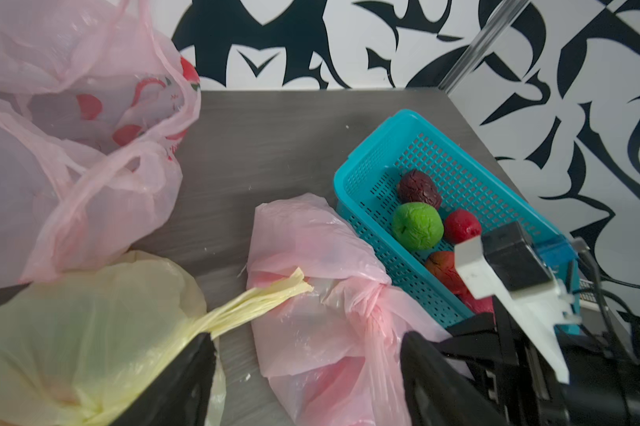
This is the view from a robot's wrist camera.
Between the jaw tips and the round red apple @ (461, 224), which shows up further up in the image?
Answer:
The round red apple @ (461, 224) is further up in the image.
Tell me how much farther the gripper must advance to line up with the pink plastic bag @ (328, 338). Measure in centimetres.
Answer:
10.2 centimetres in the pointing direction.
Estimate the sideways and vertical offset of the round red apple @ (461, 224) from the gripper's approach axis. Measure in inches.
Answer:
Aligning the claw with the round red apple @ (461, 224) in the gripper's own frame takes 10.8 inches to the right and 5.7 inches down.
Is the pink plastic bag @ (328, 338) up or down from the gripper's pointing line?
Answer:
For pointing at the pink plastic bag @ (328, 338), the required vertical shift in the gripper frame is down.
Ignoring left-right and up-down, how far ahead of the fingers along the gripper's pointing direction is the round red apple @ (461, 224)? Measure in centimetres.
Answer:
The round red apple @ (461, 224) is 31.9 centimetres ahead.
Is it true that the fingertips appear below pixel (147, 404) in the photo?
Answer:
No.
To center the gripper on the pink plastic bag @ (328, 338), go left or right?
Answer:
right
